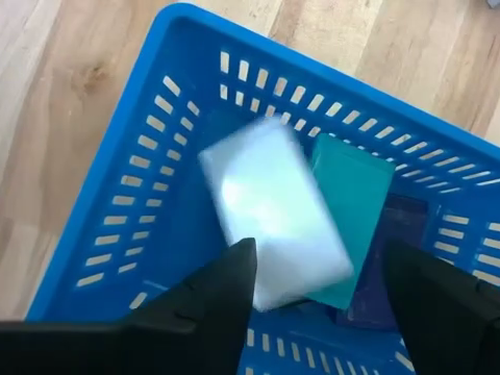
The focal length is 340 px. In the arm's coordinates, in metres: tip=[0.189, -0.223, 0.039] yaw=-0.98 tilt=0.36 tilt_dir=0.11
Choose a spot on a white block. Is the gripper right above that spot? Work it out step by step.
White block: at (271, 225)
Where the gripper would land: (314, 244)
Offset right in the image ≈ -0.015 m
Offset up in the image ≈ 0.006 m
Image right, in the arm's axes = (cos(yaw), sin(yaw)) = (cos(-0.98), sin(-0.98)) = (0.557, -0.830)
Image up, in the arm's axes = (-sin(yaw), cos(yaw)) = (0.830, 0.557)
Move = offset right × image right + offset up × image up = -0.015 × (0.557, -0.830) + 0.006 × (0.830, 0.557) = (-0.003, 0.016) m
Target = tip + move = (0.189, -0.223) + (-0.003, 0.016) = (0.186, -0.207) m
Distance to move = √((-0.003)² + 0.016²) = 0.016 m
Lined up (within 0.02 m)? 0.016 < 0.02, so yes
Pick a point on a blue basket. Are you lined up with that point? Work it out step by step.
Blue basket: at (110, 198)
Where the gripper would land: (314, 244)
Offset right in the image ≈ -0.066 m
Offset up in the image ≈ 0.017 m
Image right, in the arm's axes = (cos(yaw), sin(yaw)) = (cos(-0.98), sin(-0.98)) = (0.557, -0.830)
Image up, in the arm's axes = (-sin(yaw), cos(yaw)) = (0.830, 0.557)
Move = offset right × image right + offset up × image up = -0.066 × (0.557, -0.830) + 0.017 × (0.830, 0.557) = (-0.023, 0.064) m
Target = tip + move = (0.189, -0.223) + (-0.023, 0.064) = (0.166, -0.159) m
Distance to move = √((-0.023)² + 0.064²) = 0.068 m
Lined up (within 0.02 m)? 0.068 ≥ 0.02, so no
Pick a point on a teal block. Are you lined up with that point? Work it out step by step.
Teal block: at (355, 203)
Where the gripper would land: (314, 244)
Offset right in the image ≈ 0.019 m
Offset up in the image ≈ 0.014 m
Image right, in the arm's axes = (cos(yaw), sin(yaw)) = (cos(-0.98), sin(-0.98)) = (0.557, -0.830)
Image up, in the arm's axes = (-sin(yaw), cos(yaw)) = (0.830, 0.557)
Move = offset right × image right + offset up × image up = 0.019 × (0.557, -0.830) + 0.014 × (0.830, 0.557) = (0.022, -0.008) m
Target = tip + move = (0.189, -0.223) + (0.022, -0.008) = (0.211, -0.231) m
Distance to move = √(0.022² + (-0.008)²) = 0.023 m
Lined up (within 0.02 m)? 0.023 ≥ 0.02, so no
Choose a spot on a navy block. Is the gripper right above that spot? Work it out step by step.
Navy block: at (374, 290)
Where the gripper would land: (314, 244)
Offset right in the image ≈ 0.033 m
Offset up in the image ≈ -0.026 m
Image right, in the arm's axes = (cos(yaw), sin(yaw)) = (cos(-0.98), sin(-0.98)) = (0.557, -0.830)
Image up, in the arm's axes = (-sin(yaw), cos(yaw)) = (0.830, 0.557)
Move = offset right × image right + offset up × image up = 0.033 × (0.557, -0.830) + (-0.026) × (0.830, 0.557) = (-0.003, -0.042) m
Target = tip + move = (0.189, -0.223) + (-0.003, -0.042) = (0.186, -0.265) m
Distance to move = √((-0.003)² + (-0.042)²) = 0.042 m
Lined up (within 0.02 m)? 0.042 ≥ 0.02, so no
